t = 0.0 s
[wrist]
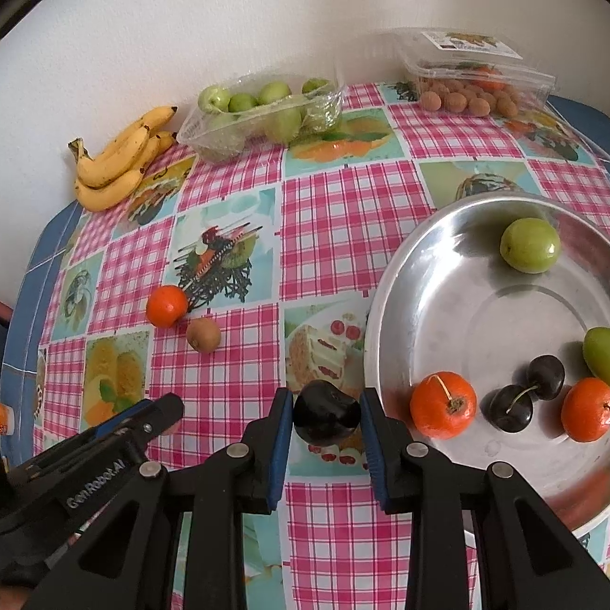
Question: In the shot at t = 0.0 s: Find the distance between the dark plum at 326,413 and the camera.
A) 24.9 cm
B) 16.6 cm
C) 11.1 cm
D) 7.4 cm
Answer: C) 11.1 cm

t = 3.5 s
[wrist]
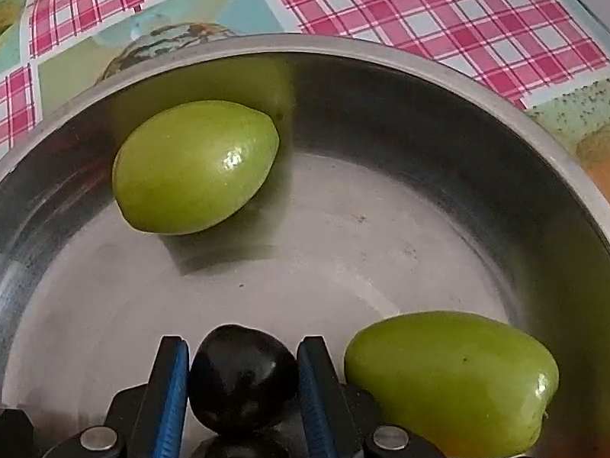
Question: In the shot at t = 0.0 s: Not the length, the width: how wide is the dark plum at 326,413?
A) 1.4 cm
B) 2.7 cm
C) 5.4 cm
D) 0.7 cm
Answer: B) 2.7 cm

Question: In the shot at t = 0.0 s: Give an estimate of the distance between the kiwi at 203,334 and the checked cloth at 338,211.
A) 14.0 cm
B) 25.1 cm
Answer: A) 14.0 cm

